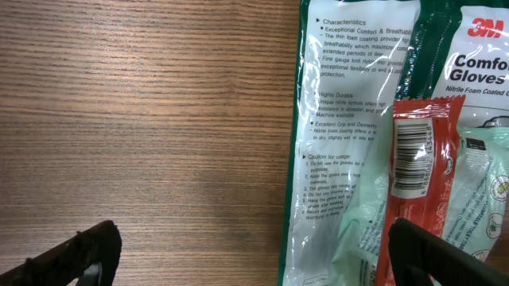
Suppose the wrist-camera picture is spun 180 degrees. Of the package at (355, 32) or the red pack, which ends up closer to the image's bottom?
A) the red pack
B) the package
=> B
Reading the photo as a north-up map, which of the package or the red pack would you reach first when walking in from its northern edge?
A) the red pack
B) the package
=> B
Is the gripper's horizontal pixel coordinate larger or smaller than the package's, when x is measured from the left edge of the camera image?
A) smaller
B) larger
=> A
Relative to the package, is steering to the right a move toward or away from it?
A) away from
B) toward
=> B
